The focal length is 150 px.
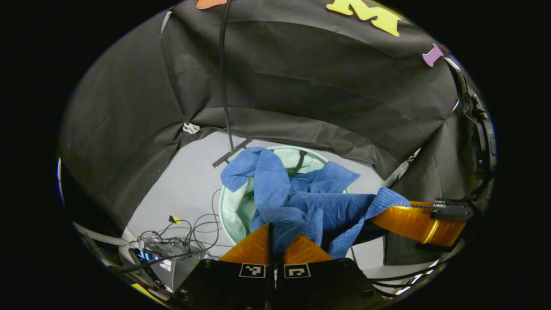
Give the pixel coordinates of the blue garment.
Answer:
[305,202]

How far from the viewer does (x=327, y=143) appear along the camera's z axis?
854mm

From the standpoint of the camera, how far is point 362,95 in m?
0.556

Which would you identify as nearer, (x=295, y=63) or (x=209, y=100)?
(x=295, y=63)

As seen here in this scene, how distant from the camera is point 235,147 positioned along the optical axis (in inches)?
33.02

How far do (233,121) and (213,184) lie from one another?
44.3 centimetres

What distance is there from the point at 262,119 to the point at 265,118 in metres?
0.017

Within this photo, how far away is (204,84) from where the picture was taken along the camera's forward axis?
67.8cm

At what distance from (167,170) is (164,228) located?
40.7cm

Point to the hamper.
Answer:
(236, 209)

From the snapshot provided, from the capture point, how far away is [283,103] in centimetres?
71.0

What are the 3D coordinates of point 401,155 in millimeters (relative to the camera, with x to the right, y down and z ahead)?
(856, -10, 730)

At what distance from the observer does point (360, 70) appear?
1.475ft

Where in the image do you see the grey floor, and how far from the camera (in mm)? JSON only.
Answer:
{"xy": [186, 177], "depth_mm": 728}

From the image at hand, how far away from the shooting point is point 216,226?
595 mm

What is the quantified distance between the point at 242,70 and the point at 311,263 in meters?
0.754

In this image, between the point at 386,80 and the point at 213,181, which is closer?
the point at 386,80

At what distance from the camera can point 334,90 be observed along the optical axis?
581 mm

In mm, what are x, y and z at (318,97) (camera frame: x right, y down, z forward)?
(205, -315, 634)

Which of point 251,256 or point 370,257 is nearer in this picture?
point 251,256
